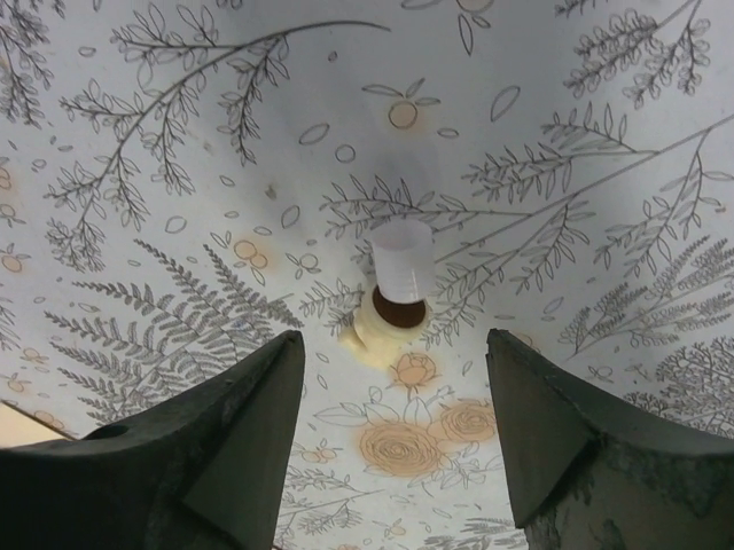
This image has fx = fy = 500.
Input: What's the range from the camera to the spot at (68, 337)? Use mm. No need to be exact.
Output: It's roughly 235 millimetres from the lens.
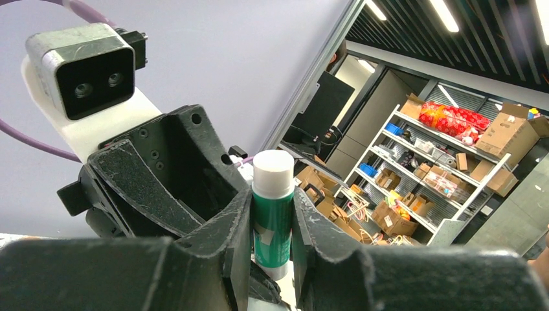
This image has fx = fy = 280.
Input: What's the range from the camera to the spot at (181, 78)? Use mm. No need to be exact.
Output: It's roughly 644 millimetres from the lens.
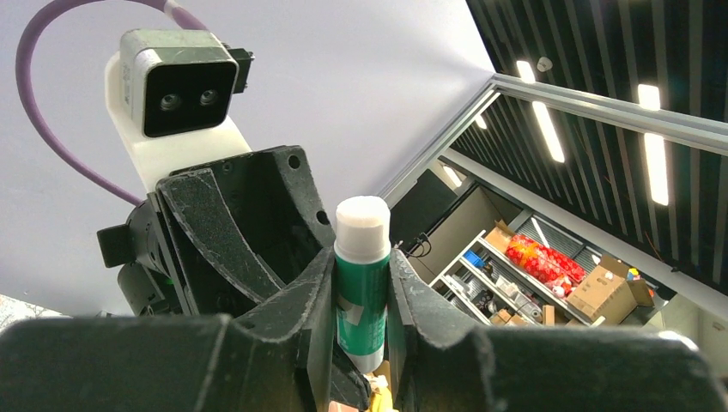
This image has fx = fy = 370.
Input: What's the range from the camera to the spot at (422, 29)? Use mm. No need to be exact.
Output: It's roughly 724 millimetres from the lens.
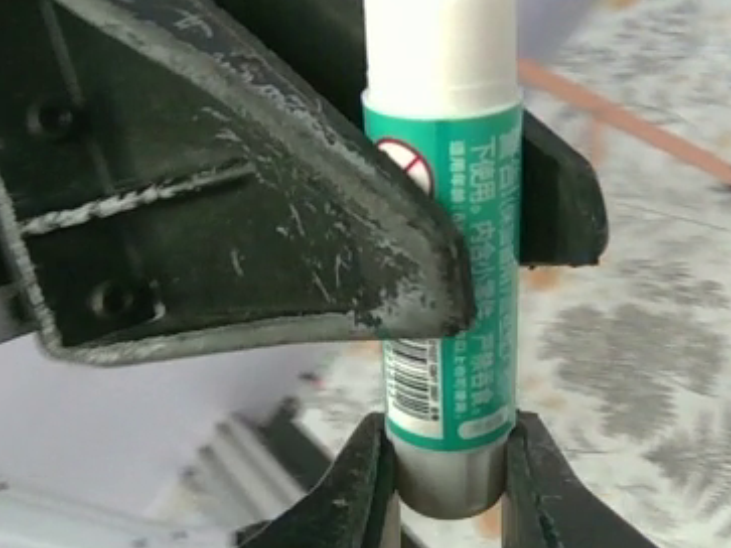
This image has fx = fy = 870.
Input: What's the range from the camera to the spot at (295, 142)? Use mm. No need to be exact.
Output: It's roughly 106 millimetres from the lens.
